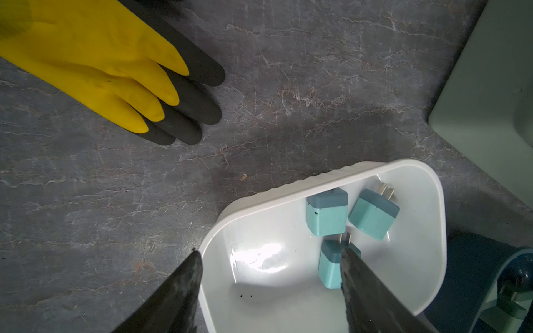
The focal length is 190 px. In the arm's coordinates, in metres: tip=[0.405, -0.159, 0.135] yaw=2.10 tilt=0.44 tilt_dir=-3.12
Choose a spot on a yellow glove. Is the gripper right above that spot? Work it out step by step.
Yellow glove: pixel (87, 45)
Spot straight below the gripper: (245, 200)
Error right in the picture ≈ -0.126 m
Error up in the picture ≈ 0.133 m
Picture right, in the arm's axes = (cos(yaw), sin(yaw)) = (cos(2.10), sin(2.10)) = (-0.505, 0.863)
Picture up, in the arm's axes = (-sin(yaw), cos(yaw)) = (-0.863, -0.505)
Move = error right × picture right + error up × picture up = -0.126 × (-0.505, 0.863) + 0.133 × (-0.863, -0.505) = (-0.051, -0.176) m
New position = tip + move = (0.405, -0.159) + (-0.051, -0.176) = (0.354, -0.335) m
Distance to move = √((-0.051)² + (-0.176)²) = 0.183 m
Lined up (within 0.02 m)? 0.183 ≥ 0.02, so no
